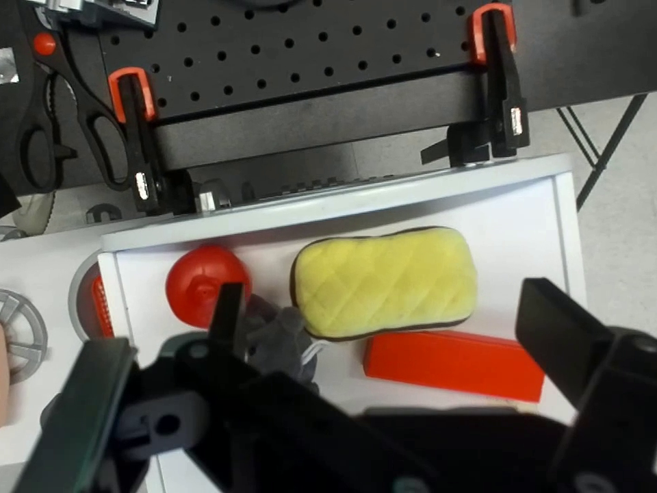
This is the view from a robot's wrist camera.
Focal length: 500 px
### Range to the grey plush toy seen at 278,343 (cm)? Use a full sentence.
The camera sees the grey plush toy seen at 278,343 at a depth of 22.7 centimeters.

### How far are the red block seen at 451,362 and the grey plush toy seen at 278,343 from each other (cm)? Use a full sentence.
In the real scene, the red block seen at 451,362 and the grey plush toy seen at 278,343 are separated by 9.8 centimeters, point to point.

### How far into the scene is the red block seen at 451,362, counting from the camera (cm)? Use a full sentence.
In this image, the depth of the red block seen at 451,362 is roughly 26.8 centimeters.

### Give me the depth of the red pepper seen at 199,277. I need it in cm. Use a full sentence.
The camera depth at the red pepper seen at 199,277 is 22.5 centimeters.

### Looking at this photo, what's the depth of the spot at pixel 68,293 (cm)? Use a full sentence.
The camera sees the spot at pixel 68,293 at a depth of 63.4 centimeters.

